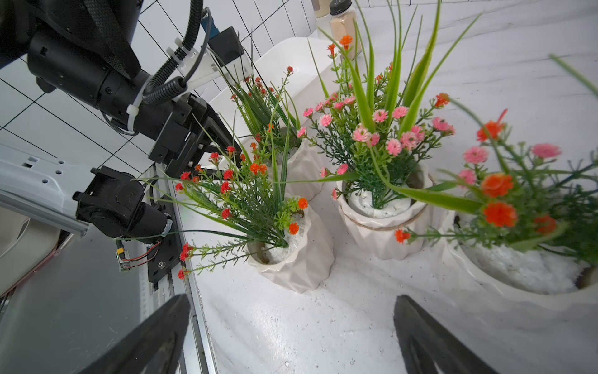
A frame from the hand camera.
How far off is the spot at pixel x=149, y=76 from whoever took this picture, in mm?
215 millimeters
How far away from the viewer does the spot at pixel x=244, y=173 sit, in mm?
179 millimeters
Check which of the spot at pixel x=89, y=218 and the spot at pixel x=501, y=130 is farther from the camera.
the spot at pixel x=89, y=218
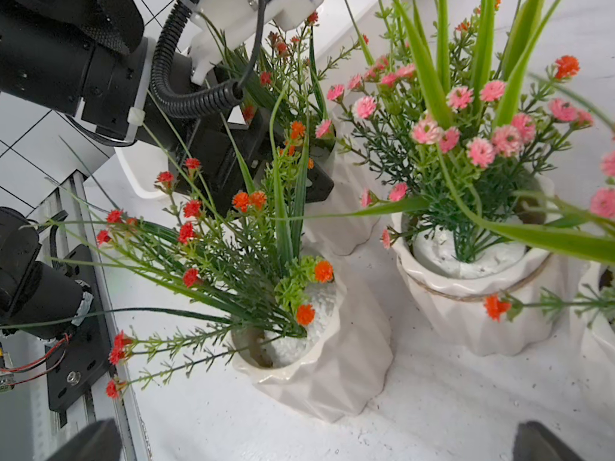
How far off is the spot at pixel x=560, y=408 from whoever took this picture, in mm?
216 millimeters
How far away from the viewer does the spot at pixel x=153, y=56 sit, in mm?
201 millimeters
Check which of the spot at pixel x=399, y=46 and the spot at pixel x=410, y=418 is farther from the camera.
the spot at pixel x=410, y=418
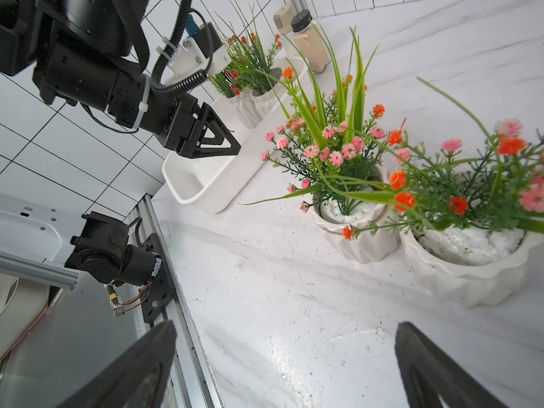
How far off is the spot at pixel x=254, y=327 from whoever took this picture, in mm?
300 millimeters
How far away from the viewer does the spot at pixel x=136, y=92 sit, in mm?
262 millimeters
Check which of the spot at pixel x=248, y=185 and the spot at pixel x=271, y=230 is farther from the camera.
the spot at pixel x=248, y=185
